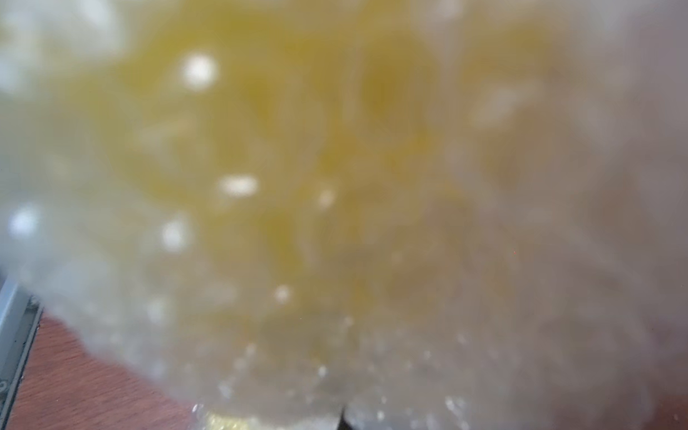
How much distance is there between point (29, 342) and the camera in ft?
0.676

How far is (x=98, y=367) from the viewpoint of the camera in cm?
18.8

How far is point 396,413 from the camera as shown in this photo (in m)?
0.073

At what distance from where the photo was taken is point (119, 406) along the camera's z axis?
17.5cm

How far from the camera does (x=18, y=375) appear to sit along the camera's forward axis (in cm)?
19.6

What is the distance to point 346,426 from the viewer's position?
0.080 m

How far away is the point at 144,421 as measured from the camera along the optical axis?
0.553 ft
